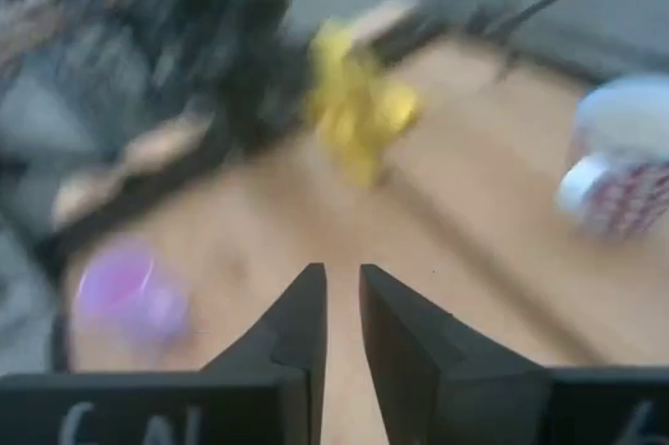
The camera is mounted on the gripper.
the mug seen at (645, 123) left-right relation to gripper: right
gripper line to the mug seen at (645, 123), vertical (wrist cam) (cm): up 1.6
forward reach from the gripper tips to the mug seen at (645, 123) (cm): 20.6
